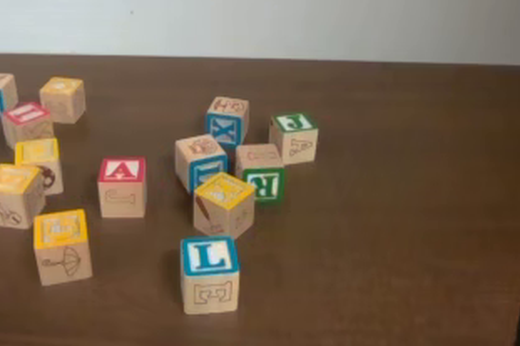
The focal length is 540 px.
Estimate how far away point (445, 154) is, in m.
0.46
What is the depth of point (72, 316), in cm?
30.4
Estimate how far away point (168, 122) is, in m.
0.50
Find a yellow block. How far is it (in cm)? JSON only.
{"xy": [61, 229], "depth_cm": 32.2}
